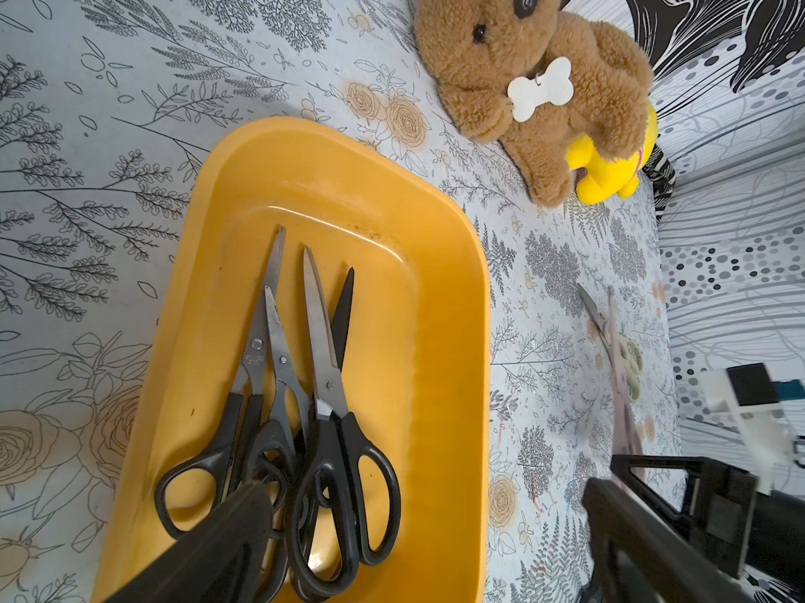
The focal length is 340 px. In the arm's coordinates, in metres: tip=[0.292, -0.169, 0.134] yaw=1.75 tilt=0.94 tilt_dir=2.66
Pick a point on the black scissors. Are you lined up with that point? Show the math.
Black scissors: pixel (339, 444)
Where the gripper would land if lowered vertically: (289, 446)
Offset right in the picture ≈ 0.027 m
Offset up in the picture ≈ -0.002 m
Picture right, in the arm's axes = (cos(yaw), sin(yaw)) = (cos(1.75), sin(1.75)) = (-0.178, 0.984)
Picture up, in the arm's axes = (-sin(yaw), cos(yaw)) = (-0.984, -0.178)
Move = offset right × picture right + offset up × picture up = 0.027 × (-0.178, 0.984) + (-0.002) × (-0.984, -0.178) = (-0.003, 0.027) m
Target = tip + move = (0.292, -0.169) + (-0.003, 0.027) = (0.289, -0.142) m
Distance to move = √((-0.003)² + 0.027²) = 0.027 m
Lined up (within 0.02 m)? 0.027 ≥ 0.02, so no
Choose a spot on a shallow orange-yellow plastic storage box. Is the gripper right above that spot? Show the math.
Shallow orange-yellow plastic storage box: pixel (285, 172)
Where the gripper would land if lowered vertically: (289, 446)
Offset right in the picture ≈ -0.017 m
Offset up in the picture ≈ 0.132 m
Picture right, in the arm's axes = (cos(yaw), sin(yaw)) = (cos(1.75), sin(1.75)) = (-0.178, 0.984)
Picture up, in the arm's axes = (-sin(yaw), cos(yaw)) = (-0.984, -0.178)
Move = offset right × picture right + offset up × picture up = -0.017 × (-0.178, 0.984) + 0.132 × (-0.984, -0.178) = (-0.127, -0.040) m
Target = tip + move = (0.292, -0.169) + (-0.127, -0.040) = (0.165, -0.209) m
Distance to move = √((-0.127)² + (-0.040)²) = 0.133 m
Lined up (within 0.02 m)? 0.133 ≥ 0.02, so no
